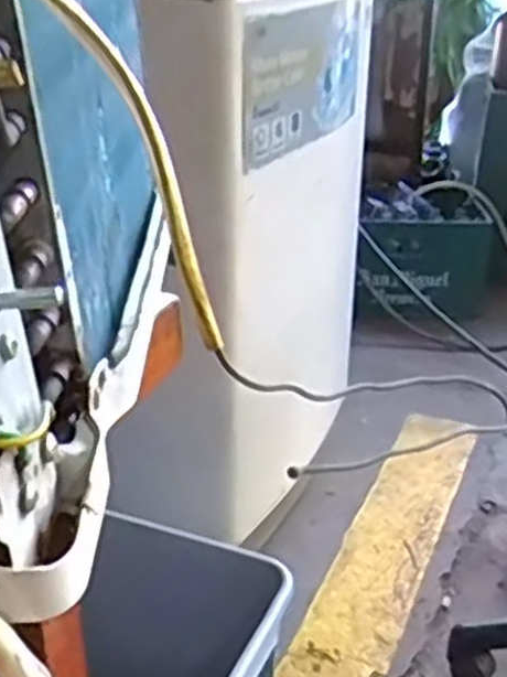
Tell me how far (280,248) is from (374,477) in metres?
0.460

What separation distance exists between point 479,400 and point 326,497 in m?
0.498

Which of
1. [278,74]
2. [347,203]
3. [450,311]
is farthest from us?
[450,311]

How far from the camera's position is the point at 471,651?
3.731ft

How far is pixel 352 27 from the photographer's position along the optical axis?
1.276 metres

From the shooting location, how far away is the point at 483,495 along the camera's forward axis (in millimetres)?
1561

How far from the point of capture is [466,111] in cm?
238.5

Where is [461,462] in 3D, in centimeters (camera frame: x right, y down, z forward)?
(40.5, 24.2, 164.6)

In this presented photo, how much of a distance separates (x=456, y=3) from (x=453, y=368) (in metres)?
1.282

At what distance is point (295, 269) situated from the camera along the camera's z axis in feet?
4.657

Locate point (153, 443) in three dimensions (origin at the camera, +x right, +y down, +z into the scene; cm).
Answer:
(-14.3, 15.2, 123.7)

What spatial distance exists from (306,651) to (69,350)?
3.318 feet

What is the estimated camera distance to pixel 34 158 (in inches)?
11.03

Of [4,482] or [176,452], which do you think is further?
[176,452]

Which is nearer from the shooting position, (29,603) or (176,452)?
(29,603)

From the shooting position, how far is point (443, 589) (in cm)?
131.8

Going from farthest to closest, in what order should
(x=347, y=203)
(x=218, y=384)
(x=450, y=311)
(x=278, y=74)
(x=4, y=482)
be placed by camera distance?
(x=450, y=311) > (x=347, y=203) > (x=218, y=384) > (x=278, y=74) > (x=4, y=482)

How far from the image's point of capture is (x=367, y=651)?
1.190 meters

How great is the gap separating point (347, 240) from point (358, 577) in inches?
21.53

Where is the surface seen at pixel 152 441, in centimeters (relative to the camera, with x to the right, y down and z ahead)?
(-14.4, 14.9, 123.7)

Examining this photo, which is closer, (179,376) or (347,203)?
(179,376)

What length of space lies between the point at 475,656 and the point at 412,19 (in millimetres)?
1518

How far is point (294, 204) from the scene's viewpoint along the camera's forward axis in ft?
4.408
